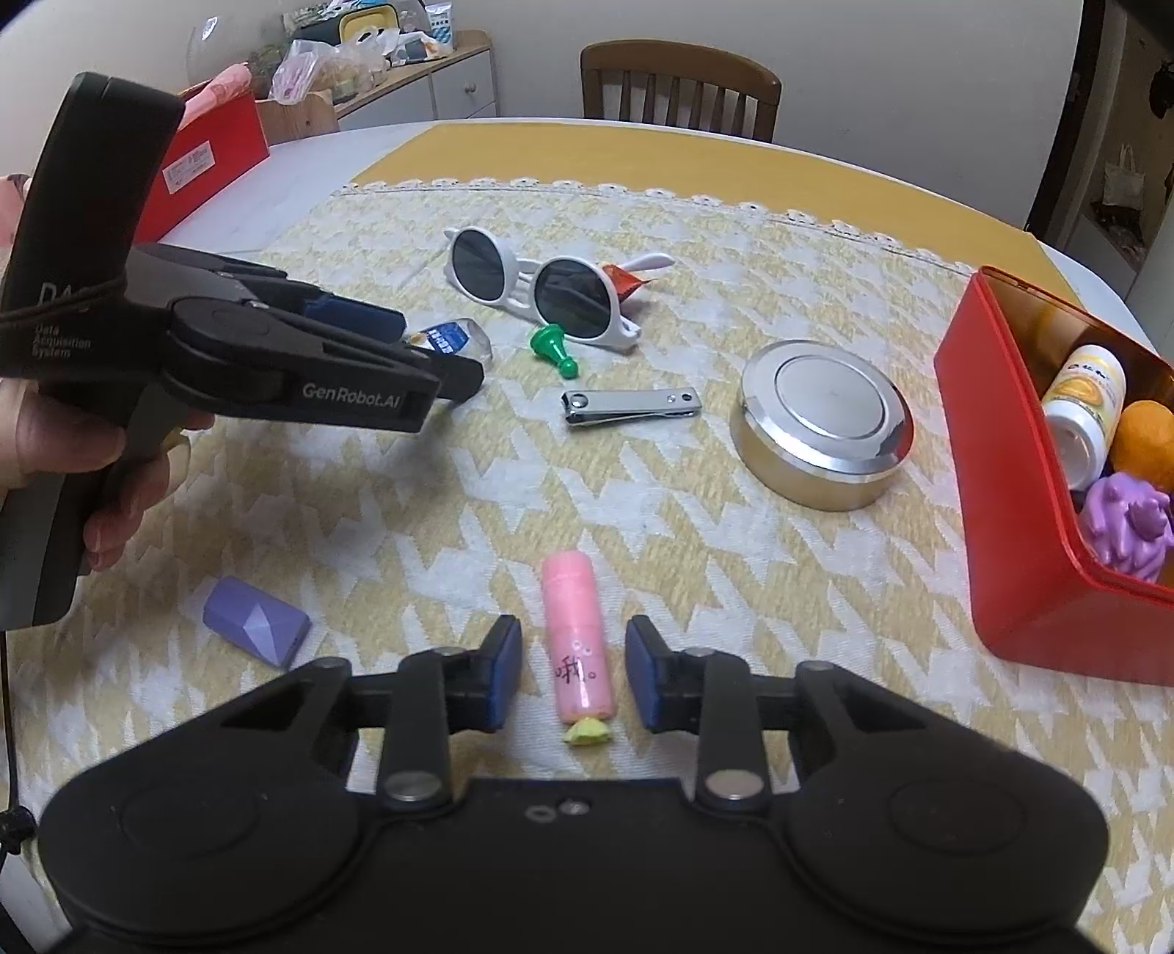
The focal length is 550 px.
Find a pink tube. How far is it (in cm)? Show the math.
Location: (577, 650)
Edge pixels: (546, 642), (604, 633)
Size in pixels = sqrt((604 - 546)**2 + (642 - 633)**2) = 59 px
Physical size ~ 1.7 cm
Depth = focal length * physical size / size in pixels = 550 * 1.7 / 59 = 15.8 cm
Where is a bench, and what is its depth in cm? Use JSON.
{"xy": [734, 588], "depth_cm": 17.9}
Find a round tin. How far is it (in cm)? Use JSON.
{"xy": [826, 423], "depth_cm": 18.9}
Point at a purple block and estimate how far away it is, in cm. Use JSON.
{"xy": [254, 621], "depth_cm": 15.9}
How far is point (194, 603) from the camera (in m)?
0.179
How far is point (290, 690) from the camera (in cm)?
7.6
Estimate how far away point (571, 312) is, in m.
0.246
